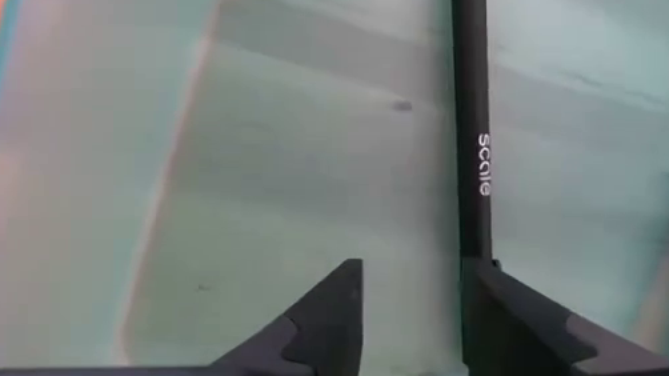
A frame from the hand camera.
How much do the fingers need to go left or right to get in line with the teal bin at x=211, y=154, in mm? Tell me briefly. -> Around 59 millimeters to the left.
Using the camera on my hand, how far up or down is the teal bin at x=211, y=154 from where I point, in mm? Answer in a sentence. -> Jog 25 millimeters up.
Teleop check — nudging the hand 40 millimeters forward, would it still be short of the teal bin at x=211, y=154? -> no
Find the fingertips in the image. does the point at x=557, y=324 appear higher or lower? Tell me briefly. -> The point at x=557, y=324 is lower in the image.
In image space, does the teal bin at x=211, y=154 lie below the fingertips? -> No.
